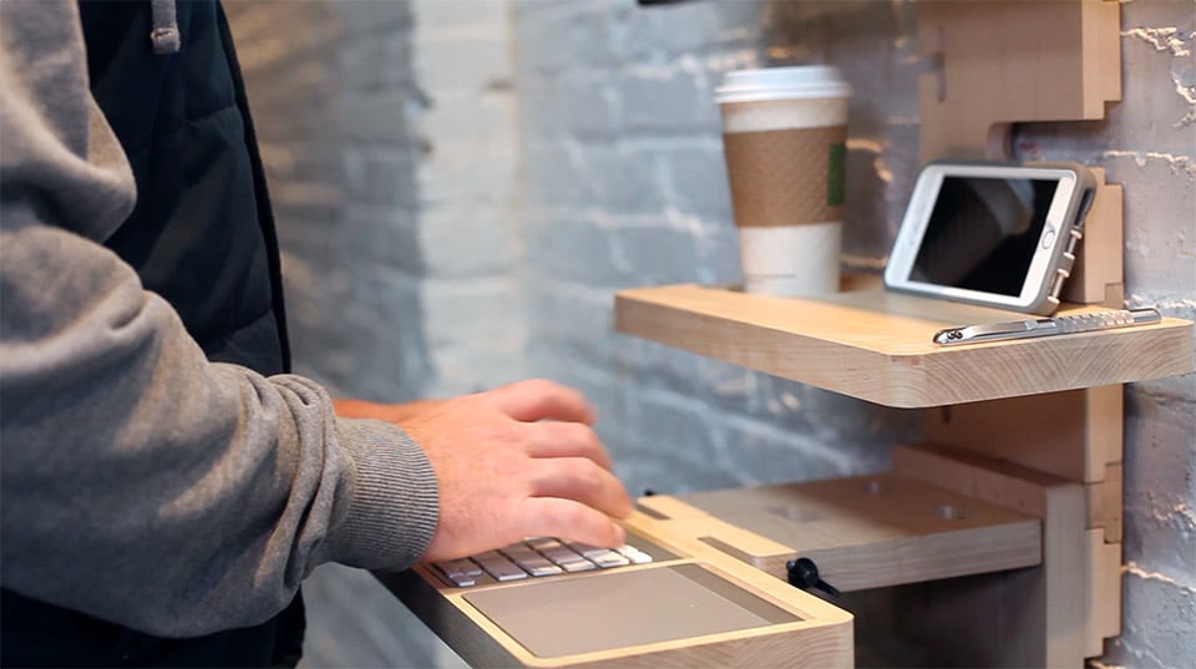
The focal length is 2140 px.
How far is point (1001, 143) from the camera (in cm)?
135.4
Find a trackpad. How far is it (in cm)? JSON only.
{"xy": [622, 609], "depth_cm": 112.6}
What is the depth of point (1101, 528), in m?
1.302
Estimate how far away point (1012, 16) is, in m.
1.313
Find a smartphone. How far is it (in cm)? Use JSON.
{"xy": [992, 234], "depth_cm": 129.5}
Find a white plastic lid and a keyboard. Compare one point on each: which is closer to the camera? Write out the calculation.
White plastic lid: at (781, 84), depth ≈ 137.6 cm
Keyboard: at (536, 562), depth ≈ 121.6 cm
Depths: 121.6 < 137.6
Closer: keyboard
